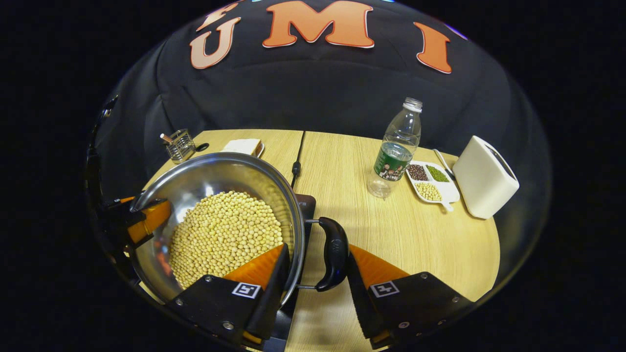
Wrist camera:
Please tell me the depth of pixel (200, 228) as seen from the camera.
18.5 cm
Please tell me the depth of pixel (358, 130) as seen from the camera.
58.5 cm
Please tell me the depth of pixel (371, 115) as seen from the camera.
52.4 cm
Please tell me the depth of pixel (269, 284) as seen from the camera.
7.3 cm
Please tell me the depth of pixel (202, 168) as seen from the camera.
21.5 cm
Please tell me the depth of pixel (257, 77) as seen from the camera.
44.1 cm
